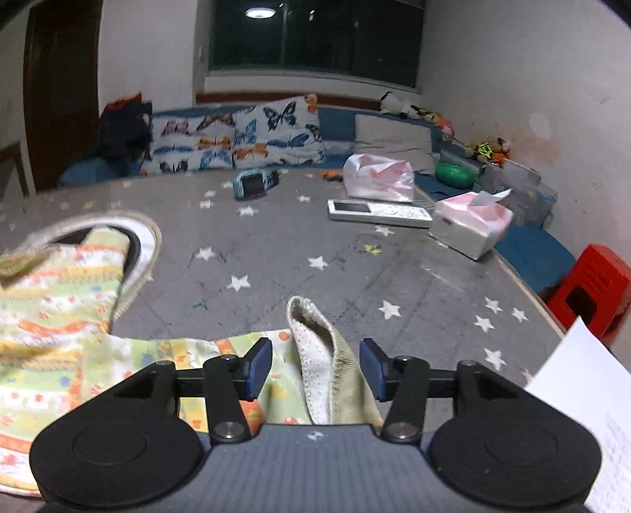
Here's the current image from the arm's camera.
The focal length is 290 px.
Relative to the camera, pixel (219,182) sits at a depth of 512 mm.
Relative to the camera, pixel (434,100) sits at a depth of 2312 mm.
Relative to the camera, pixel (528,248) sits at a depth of 1142 mm.
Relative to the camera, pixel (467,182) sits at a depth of 1645 mm.
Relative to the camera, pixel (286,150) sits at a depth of 1784 mm.
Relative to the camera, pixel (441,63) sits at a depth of 2047 mm.
